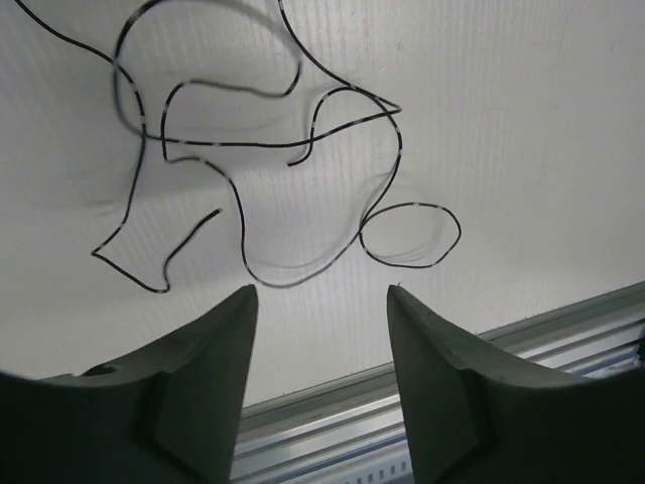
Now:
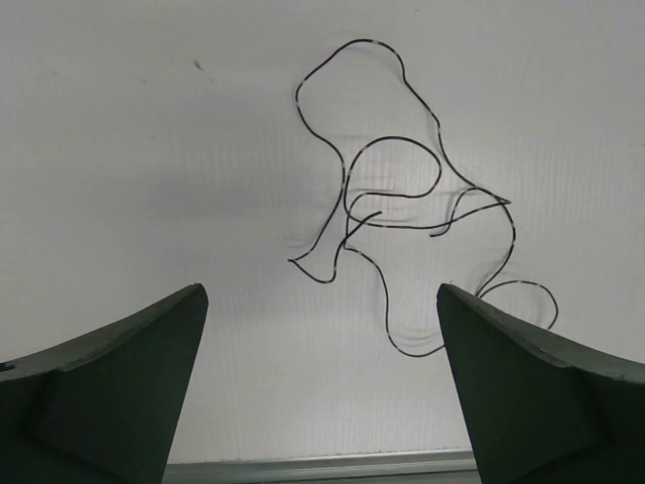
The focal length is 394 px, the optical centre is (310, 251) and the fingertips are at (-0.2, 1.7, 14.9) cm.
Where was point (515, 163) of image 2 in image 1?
[395, 37]
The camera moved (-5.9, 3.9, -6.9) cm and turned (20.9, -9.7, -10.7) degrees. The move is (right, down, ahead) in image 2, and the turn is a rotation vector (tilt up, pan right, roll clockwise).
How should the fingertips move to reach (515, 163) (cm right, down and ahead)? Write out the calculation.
Same point in image 1: (395, 37)
Lens distortion: small
Corrected for the turn = (395, 37) rotated by (-20.9, 9.7, 10.7) degrees = (479, 215)
Disparity in y = 215 - 163 = 52 px
Pixels from centre = 215 - 251 = -36 px
Depth = (focal length * move down - pixels from centre * move ahead) / disparity = (394 * 3.9 - (-36) * (-6.9)) / 52 = (1536.6 - 248.4) / 52 = 1288.2 / 52 = 24.8 cm
Right of the camera: about 13.3 cm
Down from the camera: about -5.7 cm
From the fingertips = (right, down, depth) - fingertips = (13.3, -5.7, 24.8) - (-0.2, 1.7, 14.9) = (13.5, -7.4, 9.9) cm
Between the fingers? no
